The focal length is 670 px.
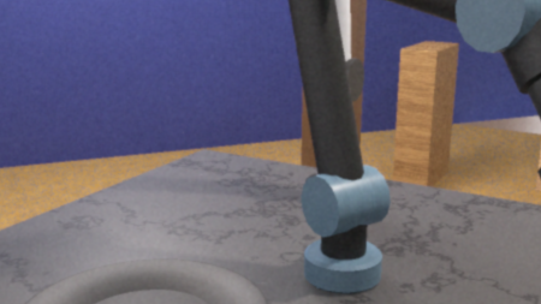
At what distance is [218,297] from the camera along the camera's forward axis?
0.743 m

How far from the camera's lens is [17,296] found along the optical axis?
2.510 feet

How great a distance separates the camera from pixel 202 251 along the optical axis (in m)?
0.880

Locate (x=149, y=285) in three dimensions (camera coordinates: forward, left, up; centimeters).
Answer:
(77.6, 13.9, -15.4)

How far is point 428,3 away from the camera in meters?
0.616

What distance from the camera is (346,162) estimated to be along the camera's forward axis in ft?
2.473

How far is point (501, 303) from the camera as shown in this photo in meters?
0.742

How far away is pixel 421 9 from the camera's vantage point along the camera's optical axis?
0.634 m

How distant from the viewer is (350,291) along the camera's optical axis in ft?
2.498

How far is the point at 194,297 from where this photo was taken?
0.752 m
